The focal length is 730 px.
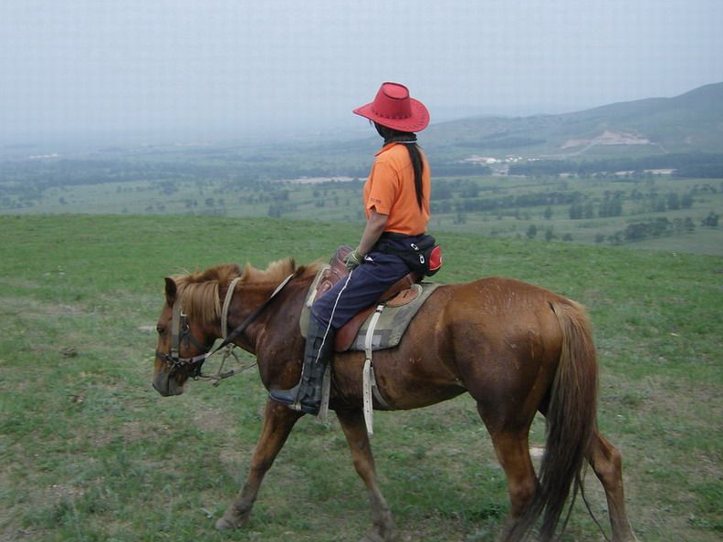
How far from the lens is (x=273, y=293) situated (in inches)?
222

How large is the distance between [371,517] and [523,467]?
1400mm

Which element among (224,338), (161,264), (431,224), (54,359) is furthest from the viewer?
(431,224)

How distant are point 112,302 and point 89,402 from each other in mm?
4944

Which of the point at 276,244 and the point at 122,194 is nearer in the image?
the point at 276,244

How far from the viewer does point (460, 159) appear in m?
58.6

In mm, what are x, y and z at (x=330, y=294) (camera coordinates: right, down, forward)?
(-216, 164, 5173)

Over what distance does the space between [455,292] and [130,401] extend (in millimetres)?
4427

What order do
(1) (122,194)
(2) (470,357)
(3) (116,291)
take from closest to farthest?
(2) (470,357) < (3) (116,291) < (1) (122,194)

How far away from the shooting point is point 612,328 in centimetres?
1033

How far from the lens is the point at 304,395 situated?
521 centimetres

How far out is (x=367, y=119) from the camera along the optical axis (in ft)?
16.6

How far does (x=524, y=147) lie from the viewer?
67306 mm

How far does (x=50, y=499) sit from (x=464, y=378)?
3446mm

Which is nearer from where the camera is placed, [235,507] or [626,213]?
[235,507]

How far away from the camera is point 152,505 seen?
5.69 metres

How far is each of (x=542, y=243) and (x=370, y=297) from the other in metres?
14.0

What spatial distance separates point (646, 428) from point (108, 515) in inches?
192

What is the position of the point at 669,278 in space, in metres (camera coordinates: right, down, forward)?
(5.80, 0.14, 13.81)

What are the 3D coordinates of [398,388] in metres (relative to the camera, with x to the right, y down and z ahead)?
(0.25, 0.81, 5.05)

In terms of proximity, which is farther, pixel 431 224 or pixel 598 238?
pixel 431 224

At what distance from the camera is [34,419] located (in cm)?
721

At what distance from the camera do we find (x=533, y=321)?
452 centimetres
